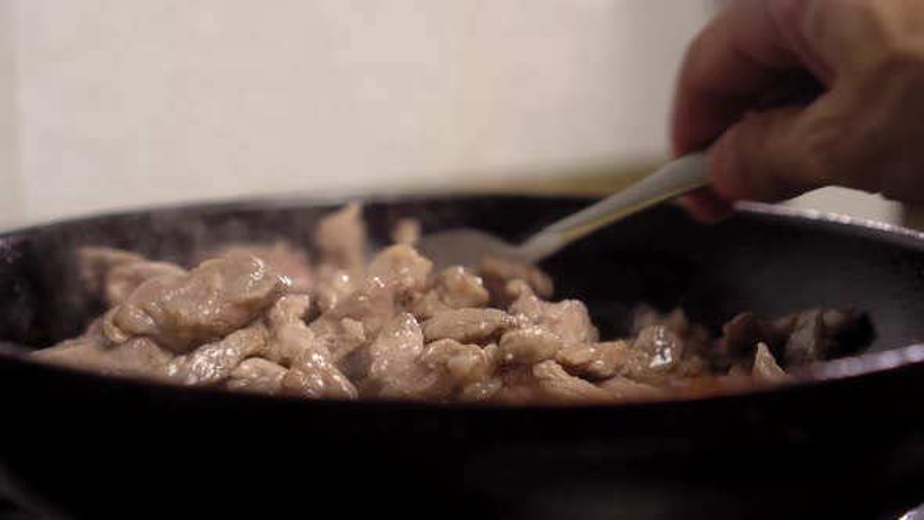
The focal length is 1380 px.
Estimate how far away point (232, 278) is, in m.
0.386
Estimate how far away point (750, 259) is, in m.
0.458
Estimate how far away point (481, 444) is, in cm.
27.0
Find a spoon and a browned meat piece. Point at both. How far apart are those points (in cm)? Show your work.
Spoon: at (570, 224), depth ~ 45.7 cm
Browned meat piece: at (198, 304), depth ~ 37.7 cm
Difference across the image ~ 11.1 cm
Depth difference = 45.7 - 37.7 = 8.0 cm
Distance = sqrt(difference across the image**2 + depth difference**2) = sqrt(11.1**2 + 8.0**2) = 13.7 cm
